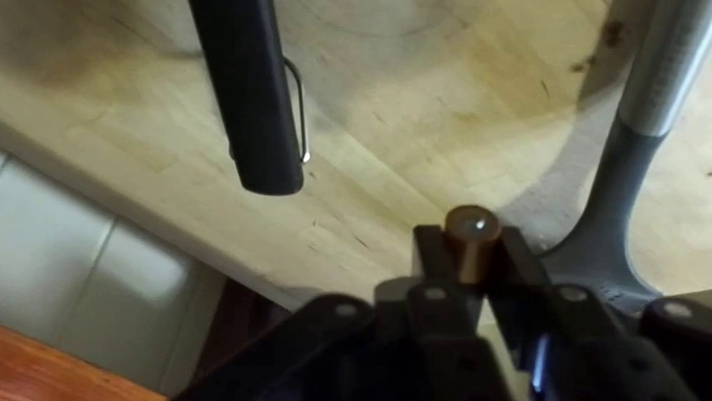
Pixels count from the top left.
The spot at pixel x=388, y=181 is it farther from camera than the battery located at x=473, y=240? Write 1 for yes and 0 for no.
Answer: 1
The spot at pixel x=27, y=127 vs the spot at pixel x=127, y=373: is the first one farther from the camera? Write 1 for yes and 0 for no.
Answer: 0
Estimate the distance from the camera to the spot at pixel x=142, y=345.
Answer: 43.8 centimetres.
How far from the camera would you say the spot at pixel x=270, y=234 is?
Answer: 37.3 centimetres.
